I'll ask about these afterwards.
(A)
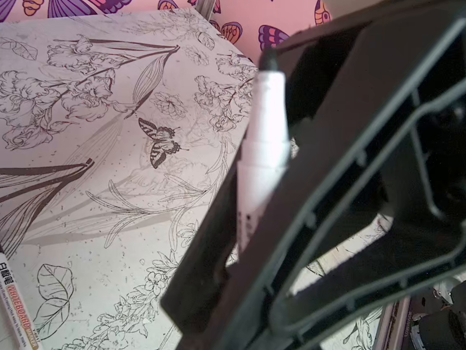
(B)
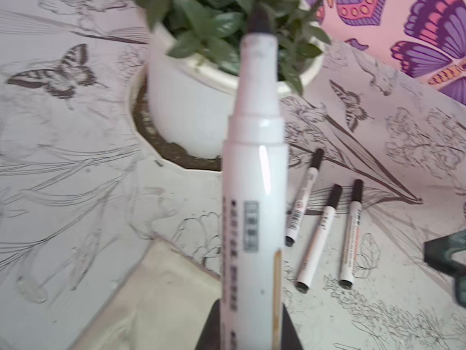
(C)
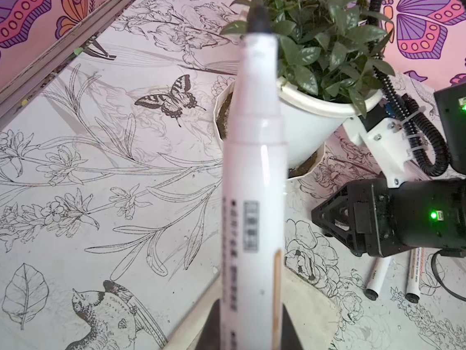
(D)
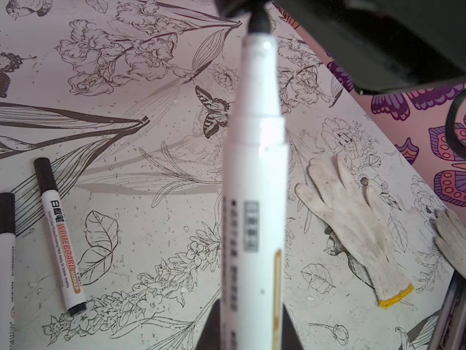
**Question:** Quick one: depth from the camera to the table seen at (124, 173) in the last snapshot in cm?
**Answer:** 31.3

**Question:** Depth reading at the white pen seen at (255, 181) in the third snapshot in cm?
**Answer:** 5.4

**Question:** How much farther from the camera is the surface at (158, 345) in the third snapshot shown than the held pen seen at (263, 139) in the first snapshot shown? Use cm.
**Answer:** 19.9

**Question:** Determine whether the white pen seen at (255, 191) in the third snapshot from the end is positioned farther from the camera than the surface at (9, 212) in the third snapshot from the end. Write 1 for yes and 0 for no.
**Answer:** 0

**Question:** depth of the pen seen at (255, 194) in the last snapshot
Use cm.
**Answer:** 5.4

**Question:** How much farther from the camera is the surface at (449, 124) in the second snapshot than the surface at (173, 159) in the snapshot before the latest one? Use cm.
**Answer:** 18.1

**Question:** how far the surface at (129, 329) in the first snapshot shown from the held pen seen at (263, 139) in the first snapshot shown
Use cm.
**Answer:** 29.5

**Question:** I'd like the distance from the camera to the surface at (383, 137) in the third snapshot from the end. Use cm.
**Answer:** 44.4

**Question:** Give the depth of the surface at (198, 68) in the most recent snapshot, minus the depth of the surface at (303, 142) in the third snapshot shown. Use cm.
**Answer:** 13.9

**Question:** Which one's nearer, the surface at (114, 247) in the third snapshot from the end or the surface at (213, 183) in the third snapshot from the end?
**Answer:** surface at (114, 247) in the third snapshot from the end

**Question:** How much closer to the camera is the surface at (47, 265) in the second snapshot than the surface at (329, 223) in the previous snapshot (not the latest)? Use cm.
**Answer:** 7.2

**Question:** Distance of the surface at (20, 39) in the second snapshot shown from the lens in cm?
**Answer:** 31.4

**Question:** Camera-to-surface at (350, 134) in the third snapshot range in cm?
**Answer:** 28.8

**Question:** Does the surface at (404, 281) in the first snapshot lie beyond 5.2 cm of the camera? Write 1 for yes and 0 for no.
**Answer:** 1

